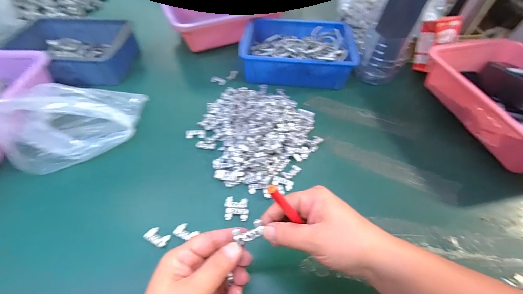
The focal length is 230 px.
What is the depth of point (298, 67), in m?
0.502
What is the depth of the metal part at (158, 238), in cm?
31.6
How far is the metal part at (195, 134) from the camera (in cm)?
43.2
